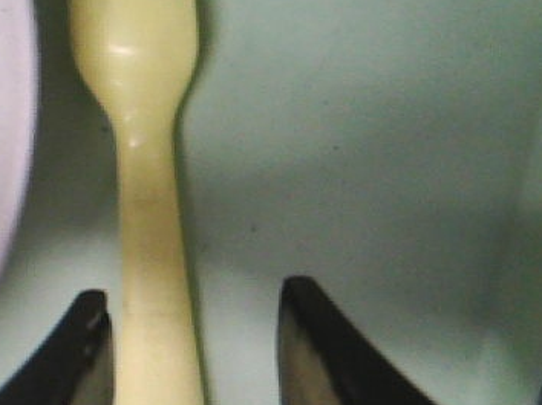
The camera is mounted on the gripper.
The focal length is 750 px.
The Euclidean distance from the gripper fingertips to the fork is 7 cm.
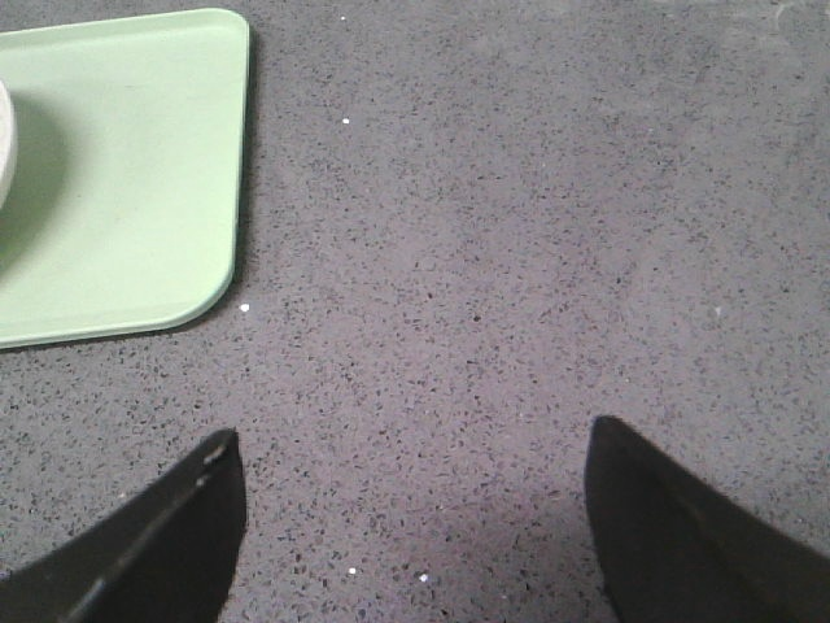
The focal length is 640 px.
The Euclidean distance from the gripper fingertips to the tray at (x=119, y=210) is 31 cm.
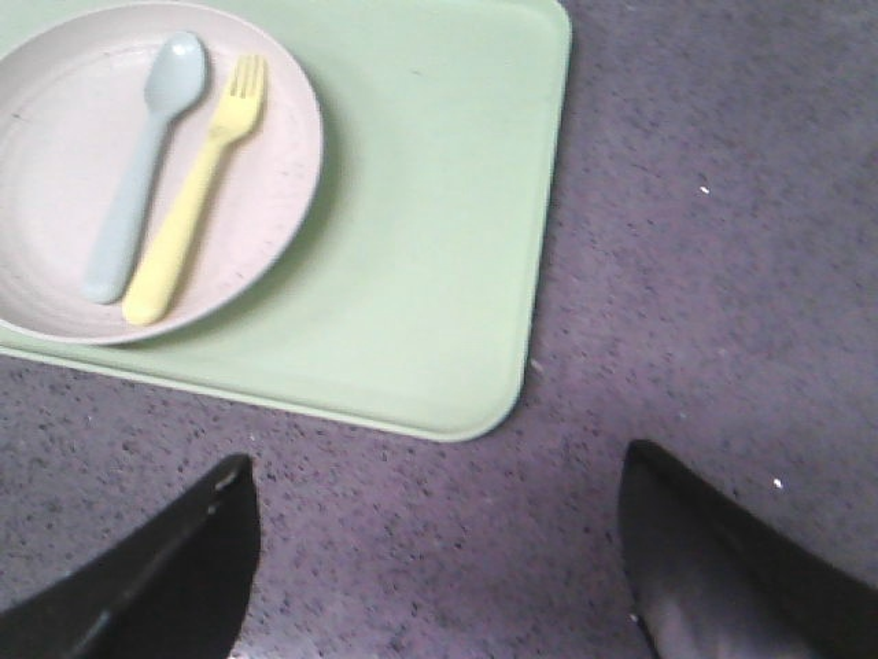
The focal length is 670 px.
The Euclidean distance from the gripper fingertips to the fork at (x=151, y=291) is 25 cm.
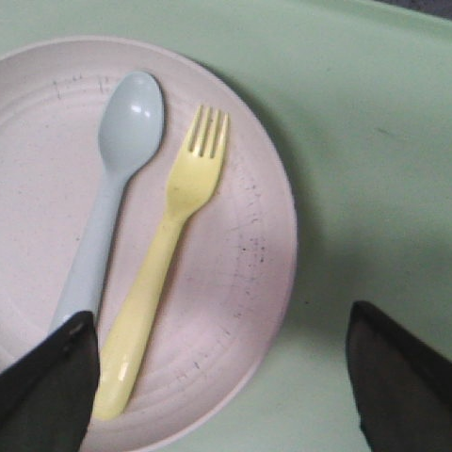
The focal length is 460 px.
The Euclidean distance from the gripper fingertips to the plate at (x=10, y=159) is 18 cm.
